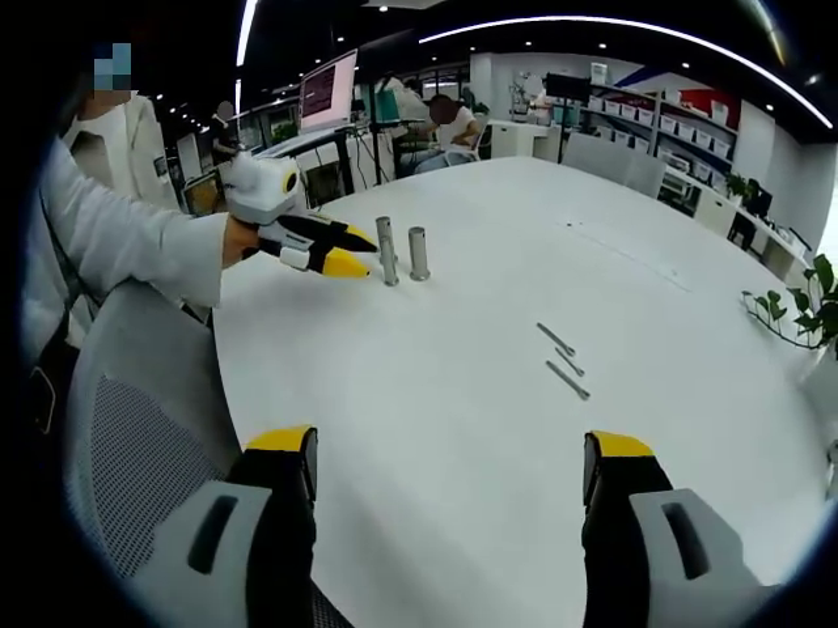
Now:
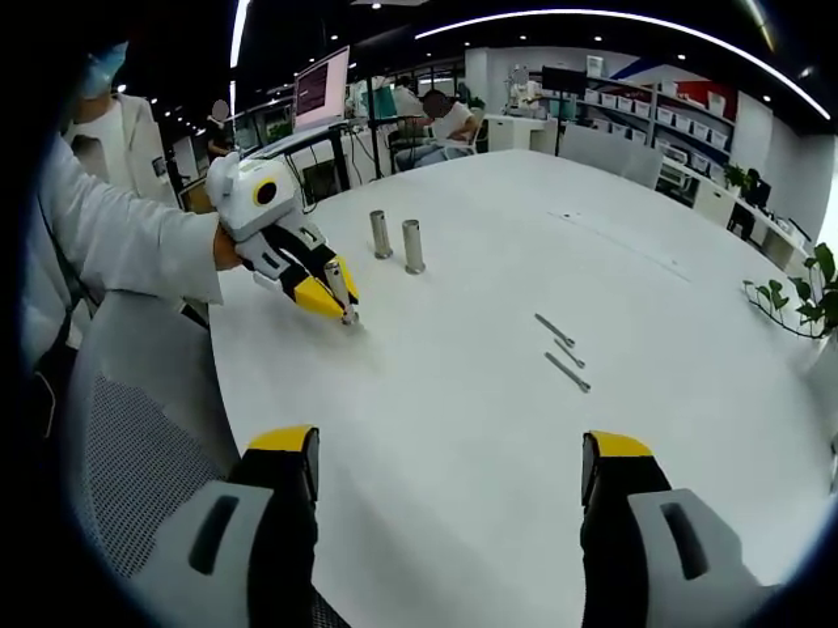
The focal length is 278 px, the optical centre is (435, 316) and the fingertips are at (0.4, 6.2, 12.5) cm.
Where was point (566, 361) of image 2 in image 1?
[566, 370]
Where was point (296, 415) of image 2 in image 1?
[297, 415]
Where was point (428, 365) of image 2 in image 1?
[432, 370]
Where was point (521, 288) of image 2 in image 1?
[523, 296]
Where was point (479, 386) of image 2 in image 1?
[482, 392]
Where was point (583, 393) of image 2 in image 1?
[582, 400]
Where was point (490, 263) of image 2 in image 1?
[493, 271]
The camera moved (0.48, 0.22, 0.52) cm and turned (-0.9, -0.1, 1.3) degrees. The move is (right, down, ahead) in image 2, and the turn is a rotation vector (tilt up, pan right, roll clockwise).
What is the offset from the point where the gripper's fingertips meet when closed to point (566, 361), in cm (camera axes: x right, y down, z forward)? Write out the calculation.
In image 1: (566, 370)
Lens distortion: small
Corrected for the turn = (566, 370) rotated by (0.9, 0.1, -1.3) degrees = (567, 363)
Shift in y = 363 - 361 = 2 px, too small to triangulate
Estimated depth ~ 23.0 cm
Right of the camera ~ 11.9 cm
Down from the camera ~ 4.1 cm
Offset = (right, down, depth) - fingertips = (11.9, 4.1, 23.0) - (0.4, 6.2, 12.5) = (11.5, -2.1, 10.5) cm
If I closed now, would that point be between the fingertips? no
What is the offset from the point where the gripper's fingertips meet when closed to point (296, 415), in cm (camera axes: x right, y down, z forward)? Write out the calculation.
In image 1: (297, 415)
Lens distortion: too large to triangulate
Estimated depth ~ 20.5 cm
Right of the camera ~ -11.9 cm
Down from the camera ~ 8.4 cm
Offset = (right, down, depth) - fingertips = (-11.9, 8.4, 20.5) - (0.4, 6.2, 12.5) = (-12.3, 2.2, 8.0) cm
If I closed now, would that point be between the fingertips? no
